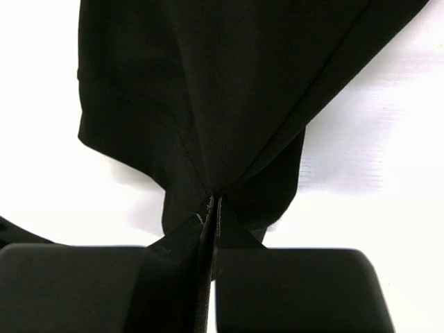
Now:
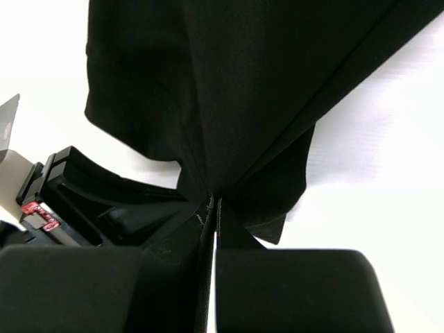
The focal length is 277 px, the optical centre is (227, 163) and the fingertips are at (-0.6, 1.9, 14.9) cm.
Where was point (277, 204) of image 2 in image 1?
[270, 208]
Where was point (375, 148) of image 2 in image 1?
[364, 156]
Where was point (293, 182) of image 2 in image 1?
[286, 187]
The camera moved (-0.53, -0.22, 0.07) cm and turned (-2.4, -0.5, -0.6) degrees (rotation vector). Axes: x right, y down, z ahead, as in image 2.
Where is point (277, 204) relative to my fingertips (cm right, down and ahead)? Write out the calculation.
In image 1: (270, 208)
Lens distortion: small
Without the rotation = (270, 208) rotated by (2.4, 0.5, 0.6) degrees = (272, 197)
Parallax in y = 197 − 204 = -7 px, too small to triangulate
Depth by eye ≈ 21.8 cm
Right of the camera = (x − centre x) × depth / focal length = (277 − 227) × 21.8 / 277 = 3.9 cm
Down from the camera = (y − centre y) × depth / focal length = (204 − 163) × 21.8 / 277 = 3.2 cm
Offset = (right, down, depth) − fingertips = (3.9, 3.2, 21.8) − (-0.6, 1.9, 14.9) = (4.5, 1.3, 6.9) cm
Is that point where the fingertips would close? no
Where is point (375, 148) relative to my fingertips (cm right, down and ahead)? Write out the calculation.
In image 1: (364, 156)
Lens distortion: small
Without the rotation = (364, 156) rotated by (2.4, 0.5, 0.6) degrees = (367, 146)
Parallax in x = 367 − 375 = -8 px, too small to triangulate
Depth by eye ≈ 20.3 cm
Right of the camera ≈ 11.0 cm
Down from the camera ≈ -1.1 cm
Offset = (right, down, depth) − fingertips = (11.0, -1.1, 20.3) − (-0.6, 1.9, 14.9) = (11.6, -3.0, 5.4) cm
Is that point where the fingertips would close? no
